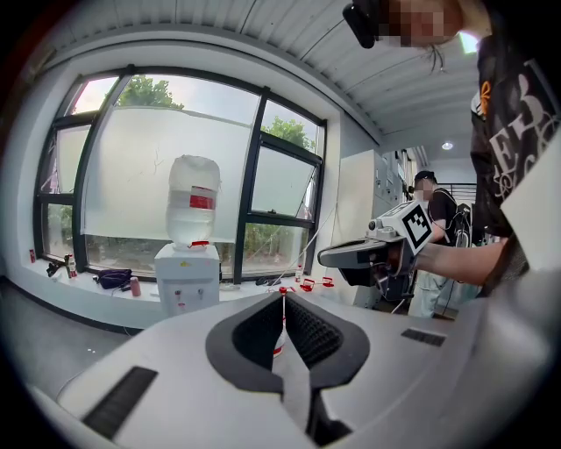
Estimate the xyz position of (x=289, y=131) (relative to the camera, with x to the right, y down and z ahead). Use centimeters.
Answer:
(7.8, -118.0, 143.6)

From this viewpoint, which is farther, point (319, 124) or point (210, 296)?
point (319, 124)

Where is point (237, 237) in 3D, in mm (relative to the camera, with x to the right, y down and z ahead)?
(-424, 95, 1199)

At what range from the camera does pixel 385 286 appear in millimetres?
177

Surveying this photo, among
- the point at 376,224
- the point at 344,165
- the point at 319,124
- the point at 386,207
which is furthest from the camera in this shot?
the point at 319,124

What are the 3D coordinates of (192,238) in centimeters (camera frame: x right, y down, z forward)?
(-44.9, 5.9, 57.9)

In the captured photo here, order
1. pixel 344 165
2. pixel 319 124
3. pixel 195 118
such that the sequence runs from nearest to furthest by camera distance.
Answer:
pixel 195 118, pixel 344 165, pixel 319 124

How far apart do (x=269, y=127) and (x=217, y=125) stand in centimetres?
56.4

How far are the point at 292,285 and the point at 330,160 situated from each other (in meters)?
1.60

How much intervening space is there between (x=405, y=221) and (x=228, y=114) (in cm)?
167.3

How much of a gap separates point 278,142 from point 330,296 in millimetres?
1718

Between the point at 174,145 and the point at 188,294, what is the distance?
1257 mm

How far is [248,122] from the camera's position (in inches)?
46.57

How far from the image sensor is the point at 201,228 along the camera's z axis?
1.977 feet

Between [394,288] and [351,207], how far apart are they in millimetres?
1272

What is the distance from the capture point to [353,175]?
126.9cm

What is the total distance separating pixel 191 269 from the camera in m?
0.53

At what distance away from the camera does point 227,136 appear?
111.8 cm

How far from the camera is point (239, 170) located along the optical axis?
1217 millimetres

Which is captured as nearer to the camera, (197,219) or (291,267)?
(197,219)

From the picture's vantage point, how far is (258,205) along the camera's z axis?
1.33 meters

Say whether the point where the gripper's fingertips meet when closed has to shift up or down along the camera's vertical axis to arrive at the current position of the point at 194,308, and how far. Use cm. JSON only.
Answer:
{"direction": "down", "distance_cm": 37.6}

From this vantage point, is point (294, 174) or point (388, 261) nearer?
point (388, 261)

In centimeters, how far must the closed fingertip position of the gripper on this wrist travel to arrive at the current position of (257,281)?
134.9

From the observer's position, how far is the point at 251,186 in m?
1.22

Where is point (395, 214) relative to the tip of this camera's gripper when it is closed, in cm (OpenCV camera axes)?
(17.8, -7.4, 7.1)

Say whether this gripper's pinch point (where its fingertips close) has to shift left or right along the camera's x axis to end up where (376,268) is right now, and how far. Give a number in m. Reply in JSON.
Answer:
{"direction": "right", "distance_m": 0.154}
